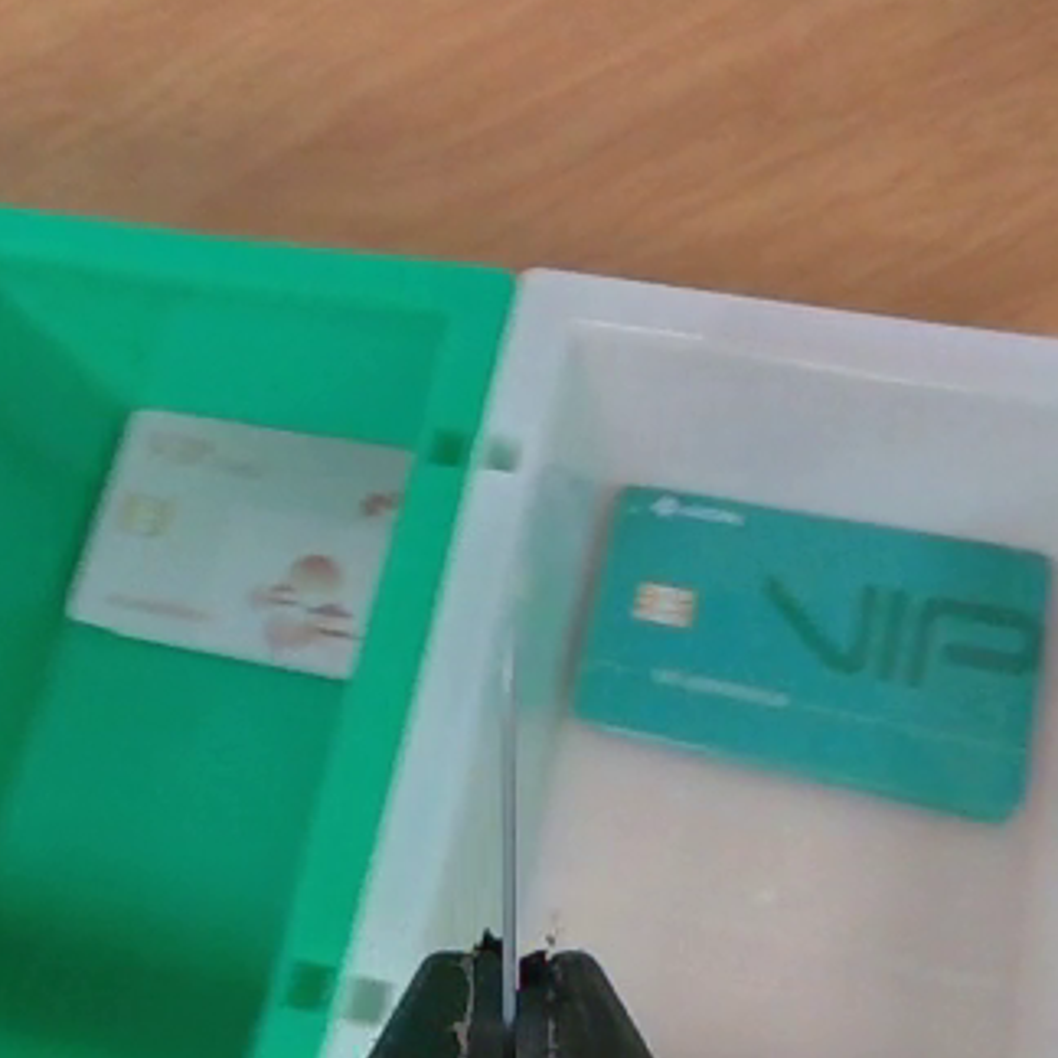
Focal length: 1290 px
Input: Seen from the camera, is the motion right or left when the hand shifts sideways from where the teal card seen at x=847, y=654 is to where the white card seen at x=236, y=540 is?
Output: left
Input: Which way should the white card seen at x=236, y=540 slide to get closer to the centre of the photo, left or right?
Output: right
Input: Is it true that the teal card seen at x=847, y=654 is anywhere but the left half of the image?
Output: yes
